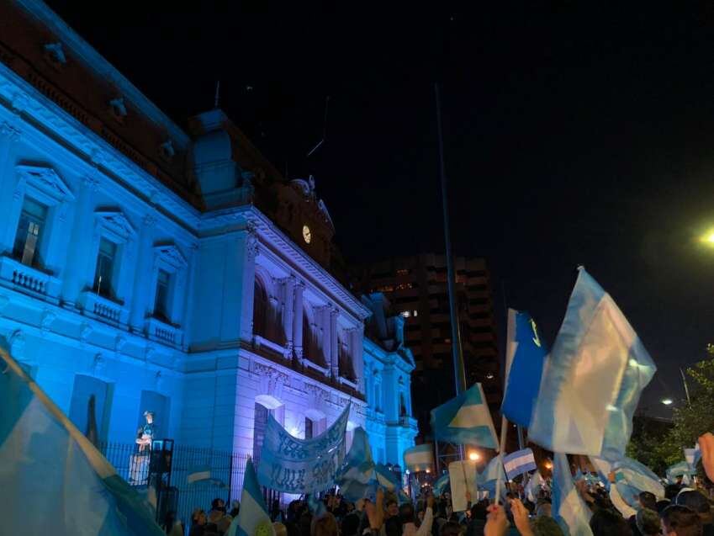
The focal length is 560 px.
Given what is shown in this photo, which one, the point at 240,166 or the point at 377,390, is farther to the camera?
the point at 377,390

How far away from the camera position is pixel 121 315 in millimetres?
18166

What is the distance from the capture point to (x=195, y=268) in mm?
22276

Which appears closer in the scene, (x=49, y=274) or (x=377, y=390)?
(x=49, y=274)

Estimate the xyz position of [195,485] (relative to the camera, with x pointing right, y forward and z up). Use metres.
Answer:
(-4.77, 16.42, -6.43)

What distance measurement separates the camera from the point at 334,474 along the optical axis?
475 inches

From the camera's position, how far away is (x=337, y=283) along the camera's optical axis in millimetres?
29359

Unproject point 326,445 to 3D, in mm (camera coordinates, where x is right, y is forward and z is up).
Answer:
(-653, 11984, -3823)

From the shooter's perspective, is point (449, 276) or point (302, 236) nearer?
point (449, 276)

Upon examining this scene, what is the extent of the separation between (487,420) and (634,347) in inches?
153

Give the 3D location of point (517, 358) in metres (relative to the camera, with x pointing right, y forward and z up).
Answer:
(1.65, 5.73, -0.93)

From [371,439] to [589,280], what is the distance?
109ft

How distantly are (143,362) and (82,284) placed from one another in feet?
11.1

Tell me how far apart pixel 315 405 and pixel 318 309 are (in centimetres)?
561

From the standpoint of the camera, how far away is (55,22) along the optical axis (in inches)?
681

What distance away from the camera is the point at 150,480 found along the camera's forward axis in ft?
38.1

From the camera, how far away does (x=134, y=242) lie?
19.3 metres

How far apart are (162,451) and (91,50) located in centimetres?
1353

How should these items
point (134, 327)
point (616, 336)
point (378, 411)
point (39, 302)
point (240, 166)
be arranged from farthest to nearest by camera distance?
point (378, 411) > point (240, 166) > point (134, 327) > point (39, 302) > point (616, 336)

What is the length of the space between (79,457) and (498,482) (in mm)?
3577

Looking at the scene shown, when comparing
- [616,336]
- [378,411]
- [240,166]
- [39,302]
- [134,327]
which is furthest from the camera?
[378,411]

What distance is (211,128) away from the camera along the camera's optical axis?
23.9 m

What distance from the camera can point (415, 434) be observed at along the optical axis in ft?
141
